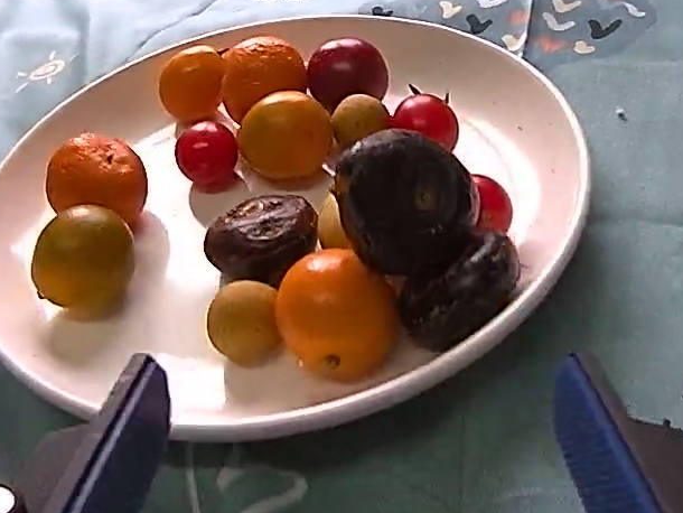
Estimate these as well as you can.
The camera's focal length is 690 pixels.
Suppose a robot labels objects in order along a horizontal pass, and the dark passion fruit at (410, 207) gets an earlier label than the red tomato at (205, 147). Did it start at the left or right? right
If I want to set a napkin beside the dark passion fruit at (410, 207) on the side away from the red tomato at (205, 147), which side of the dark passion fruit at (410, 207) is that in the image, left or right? right
